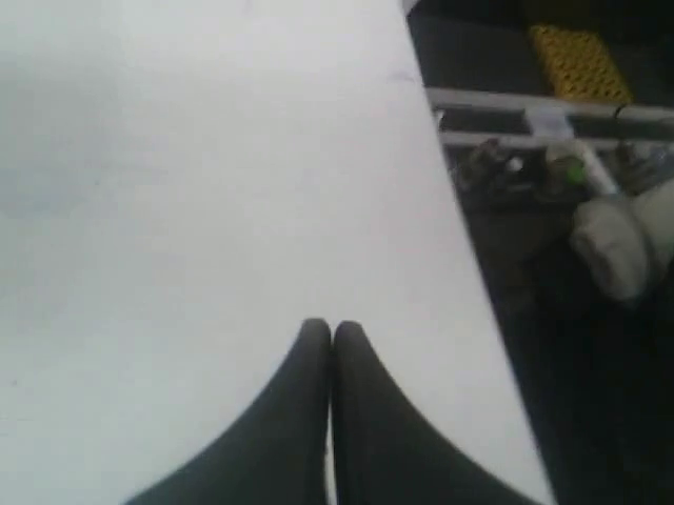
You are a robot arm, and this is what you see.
[request] Which is more close to camera, the spot at pixel <129, 351> or the spot at pixel <102, 53>? Tell me briefly.
[reply] Should be the spot at pixel <129, 351>.
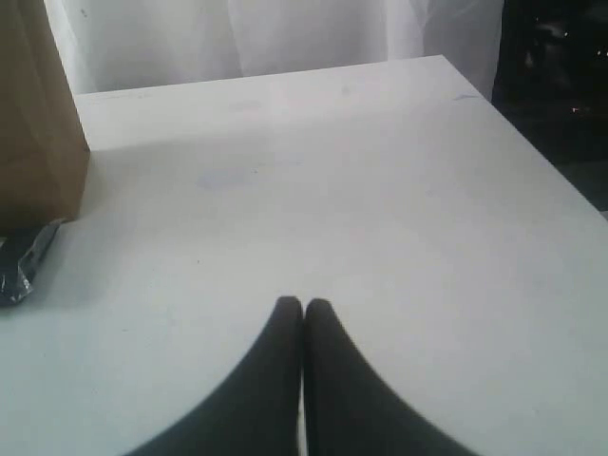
[request] Which is more close to camera, the spot at pixel <47, 196> or the spot at pixel <473, 338>? Tell me briefly.
[reply] Should be the spot at pixel <473, 338>.
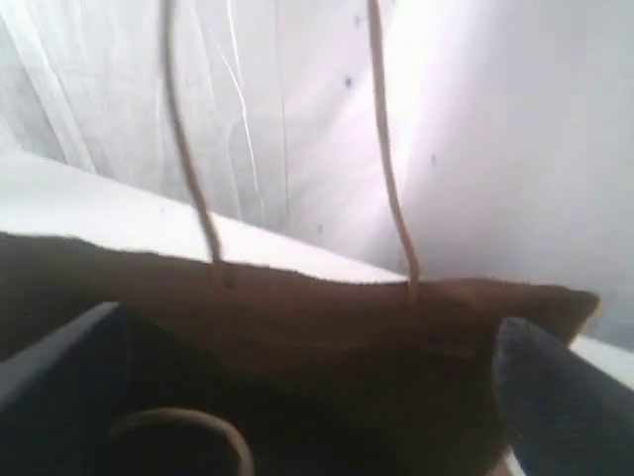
[request] Which is more close to camera, the spot at pixel <378, 157> or the spot at pixel <73, 79>? Tell me briefly.
[reply] Should be the spot at pixel <378, 157>.
